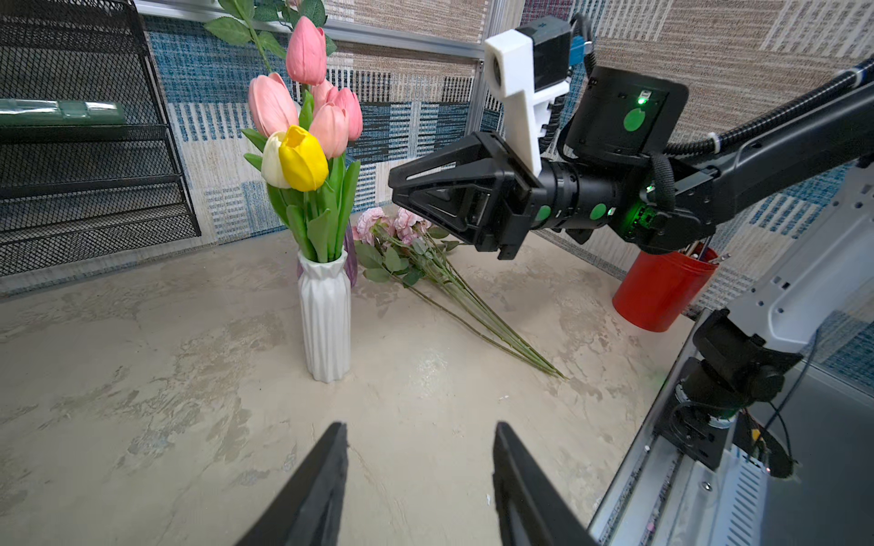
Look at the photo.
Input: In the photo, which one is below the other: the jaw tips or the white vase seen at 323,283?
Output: In the photo, the jaw tips are below the white vase seen at 323,283.
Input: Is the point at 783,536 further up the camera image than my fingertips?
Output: No.
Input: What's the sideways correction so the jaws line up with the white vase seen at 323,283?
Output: Should be 10.8 centimetres left.
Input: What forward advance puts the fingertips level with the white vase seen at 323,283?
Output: 22.7 centimetres in the pointing direction.
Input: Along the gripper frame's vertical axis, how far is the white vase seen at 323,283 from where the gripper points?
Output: Go 7.9 centimetres down.
